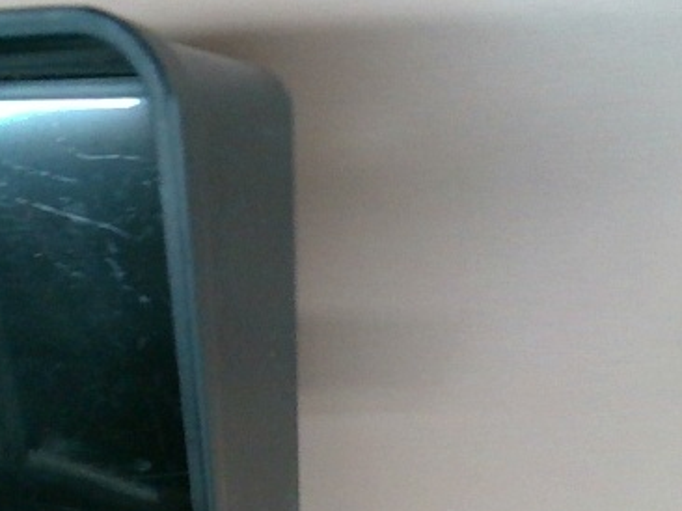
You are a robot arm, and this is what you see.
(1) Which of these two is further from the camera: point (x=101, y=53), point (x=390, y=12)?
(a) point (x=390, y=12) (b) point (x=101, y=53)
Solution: a
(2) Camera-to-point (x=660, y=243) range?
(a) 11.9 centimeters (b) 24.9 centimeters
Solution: b
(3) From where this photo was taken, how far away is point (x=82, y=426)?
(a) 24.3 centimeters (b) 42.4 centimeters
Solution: a
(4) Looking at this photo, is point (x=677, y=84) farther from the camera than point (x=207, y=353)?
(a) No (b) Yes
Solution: b
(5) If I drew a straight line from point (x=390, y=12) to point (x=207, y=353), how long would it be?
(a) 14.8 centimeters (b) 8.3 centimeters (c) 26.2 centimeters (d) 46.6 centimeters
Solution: a
